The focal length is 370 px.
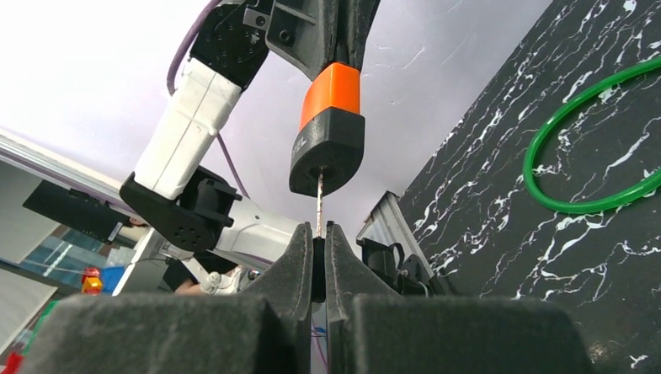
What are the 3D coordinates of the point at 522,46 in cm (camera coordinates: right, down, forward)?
(35.5, -25.9, 67.3)

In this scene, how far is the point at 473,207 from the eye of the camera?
0.587 meters

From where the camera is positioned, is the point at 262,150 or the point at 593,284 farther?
the point at 262,150

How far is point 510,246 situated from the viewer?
1.608ft

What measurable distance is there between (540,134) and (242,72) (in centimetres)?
43.0

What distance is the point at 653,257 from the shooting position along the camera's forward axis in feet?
1.131

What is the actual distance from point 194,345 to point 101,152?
0.848m

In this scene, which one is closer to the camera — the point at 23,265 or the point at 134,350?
the point at 134,350

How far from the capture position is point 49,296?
8.451 feet

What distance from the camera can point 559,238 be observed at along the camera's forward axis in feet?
1.426

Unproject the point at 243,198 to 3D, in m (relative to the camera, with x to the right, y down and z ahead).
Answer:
(-0.117, 0.015, 0.489)

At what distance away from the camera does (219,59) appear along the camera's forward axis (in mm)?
314

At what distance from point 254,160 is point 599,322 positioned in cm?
63.8

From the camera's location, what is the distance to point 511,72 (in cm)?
66.9

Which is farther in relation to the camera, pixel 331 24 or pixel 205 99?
pixel 205 99

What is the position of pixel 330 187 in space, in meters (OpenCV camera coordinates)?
(0.000, 0.000, 0.153)

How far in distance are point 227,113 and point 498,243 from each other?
1.304 ft

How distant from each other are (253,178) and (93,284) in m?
2.571

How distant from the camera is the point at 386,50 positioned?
2.334 ft

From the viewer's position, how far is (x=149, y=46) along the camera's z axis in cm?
65.5

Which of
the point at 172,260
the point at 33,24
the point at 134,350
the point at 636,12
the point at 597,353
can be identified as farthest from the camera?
the point at 172,260

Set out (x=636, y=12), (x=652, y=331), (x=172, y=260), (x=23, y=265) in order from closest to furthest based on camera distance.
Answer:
(x=652, y=331), (x=636, y=12), (x=172, y=260), (x=23, y=265)

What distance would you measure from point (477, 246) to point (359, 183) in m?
0.345
